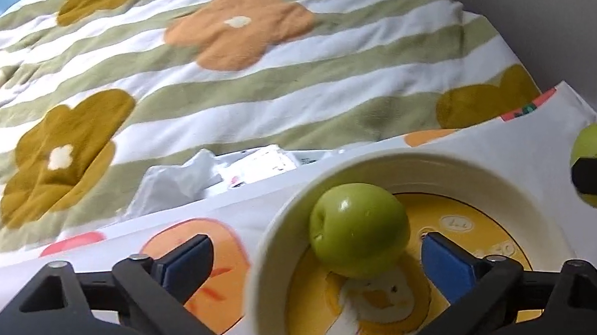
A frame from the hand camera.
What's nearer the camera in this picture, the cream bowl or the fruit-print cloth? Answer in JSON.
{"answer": "cream bowl"}
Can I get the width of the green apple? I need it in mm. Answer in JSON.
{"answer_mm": 57}
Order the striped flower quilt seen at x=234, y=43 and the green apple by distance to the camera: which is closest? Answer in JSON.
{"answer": "green apple"}
